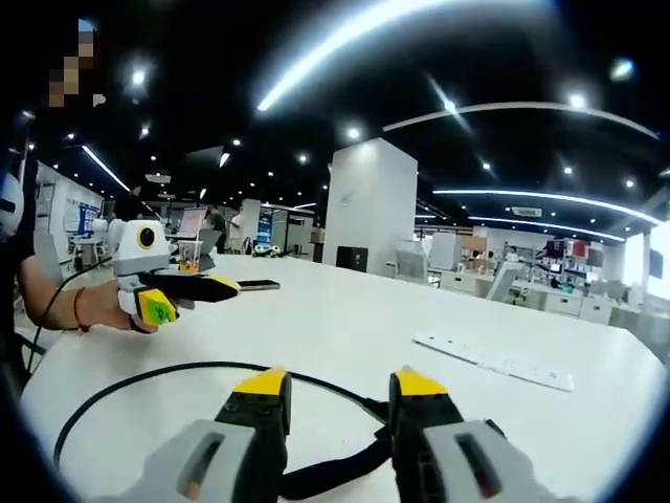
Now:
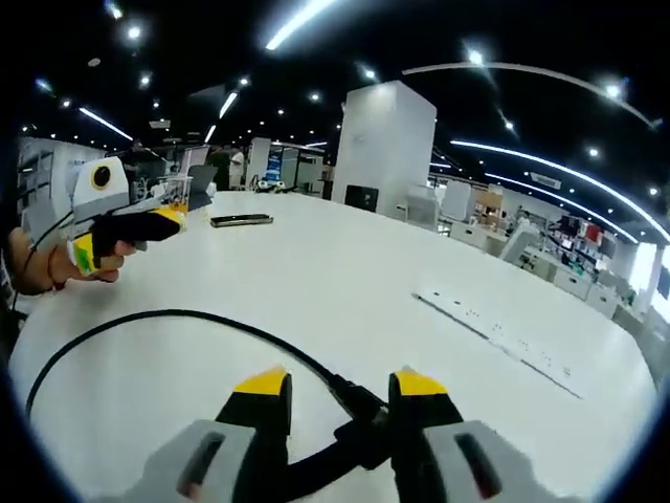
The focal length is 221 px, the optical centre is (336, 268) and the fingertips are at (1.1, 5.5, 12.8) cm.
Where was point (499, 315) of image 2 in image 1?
[488, 346]
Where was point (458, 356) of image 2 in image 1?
[455, 379]
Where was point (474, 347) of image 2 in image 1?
[467, 373]
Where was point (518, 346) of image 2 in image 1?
[506, 364]
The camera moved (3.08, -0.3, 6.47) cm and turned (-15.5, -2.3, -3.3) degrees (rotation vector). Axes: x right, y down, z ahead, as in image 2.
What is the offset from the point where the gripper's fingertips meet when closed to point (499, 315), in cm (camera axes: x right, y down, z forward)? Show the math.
Match in image 1: (488, 346)
Lens distortion: too large to triangulate
Depth ≈ 25.9 cm
Right of the camera ≈ 24.4 cm
Down from the camera ≈ 7.1 cm
Offset = (right, down, depth) − fingertips = (24.4, 7.1, 25.9) − (1.1, 5.5, 12.8) = (23.3, 1.6, 13.1) cm
Would the fingertips close on that exact spot? no
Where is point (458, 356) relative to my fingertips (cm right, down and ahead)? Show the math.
Match in image 1: (455, 379)
Lens distortion: too large to triangulate
Depth ≈ 17.8 cm
Right of the camera ≈ 11.7 cm
Down from the camera ≈ 8.6 cm
Offset = (right, down, depth) − fingertips = (11.7, 8.6, 17.8) − (1.1, 5.5, 12.8) = (10.6, 3.1, 5.0) cm
Would the fingertips close on that exact spot? no
